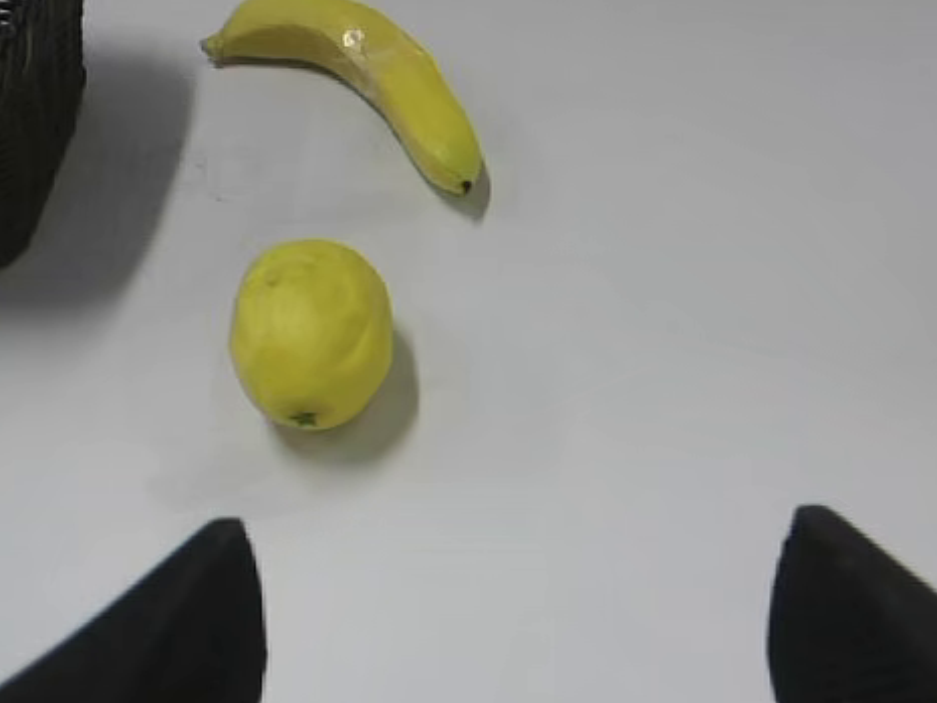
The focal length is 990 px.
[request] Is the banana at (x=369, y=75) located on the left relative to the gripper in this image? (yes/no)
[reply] yes
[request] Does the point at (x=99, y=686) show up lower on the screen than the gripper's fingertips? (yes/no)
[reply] yes
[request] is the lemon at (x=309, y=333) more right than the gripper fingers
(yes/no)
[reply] no
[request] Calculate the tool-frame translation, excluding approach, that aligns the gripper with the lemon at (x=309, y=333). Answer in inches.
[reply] left: 2.9 in, down: 2.2 in
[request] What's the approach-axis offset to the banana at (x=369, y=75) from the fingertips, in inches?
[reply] approximately 16.5 in
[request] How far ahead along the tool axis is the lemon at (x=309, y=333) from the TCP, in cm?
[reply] approximately 23.9 cm
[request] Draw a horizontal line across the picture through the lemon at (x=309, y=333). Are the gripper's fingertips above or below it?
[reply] below
